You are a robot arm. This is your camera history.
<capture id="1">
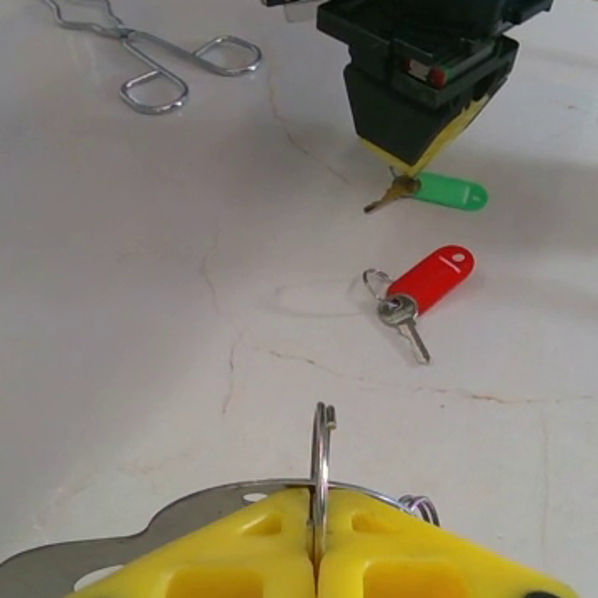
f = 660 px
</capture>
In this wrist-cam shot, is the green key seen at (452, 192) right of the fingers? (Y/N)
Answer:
Y
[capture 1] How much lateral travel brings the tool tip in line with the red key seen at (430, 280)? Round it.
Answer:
To be in line with the red key seen at (430, 280), the fingertips should slide 5 cm to the right.
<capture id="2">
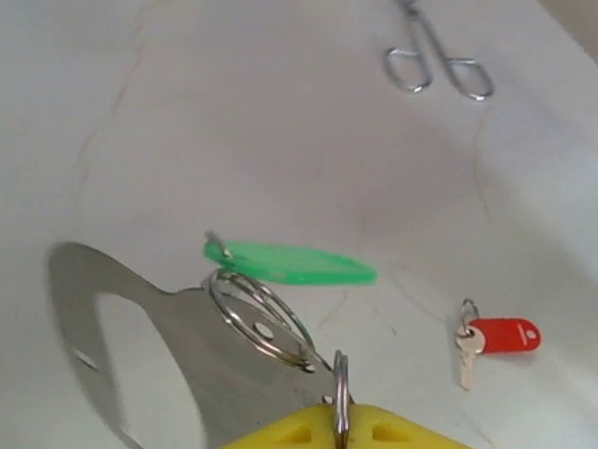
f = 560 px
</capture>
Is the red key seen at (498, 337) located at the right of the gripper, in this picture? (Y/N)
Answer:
Y
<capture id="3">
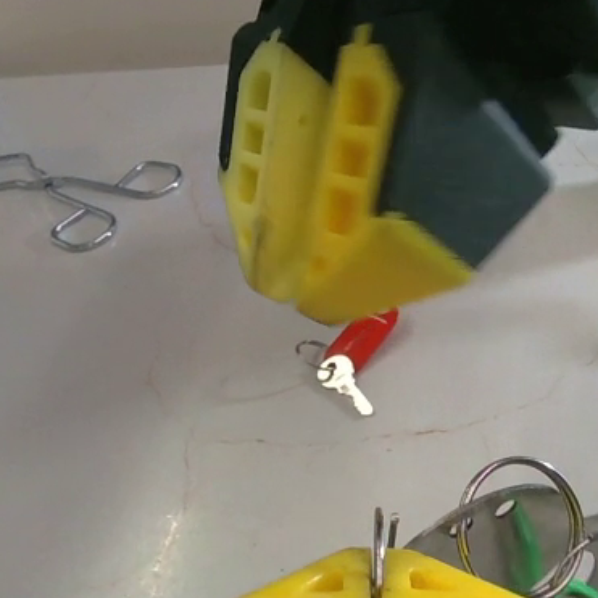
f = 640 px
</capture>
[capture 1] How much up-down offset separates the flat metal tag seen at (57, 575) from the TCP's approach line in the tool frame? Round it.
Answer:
Aligning the fingers with the flat metal tag seen at (57, 575), as seen in the wrist camera, takes a vertical move of 11 cm down.
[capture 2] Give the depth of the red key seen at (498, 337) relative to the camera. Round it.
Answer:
The camera's distance to the red key seen at (498, 337) comes out to 34 cm.
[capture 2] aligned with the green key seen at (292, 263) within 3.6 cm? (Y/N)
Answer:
N
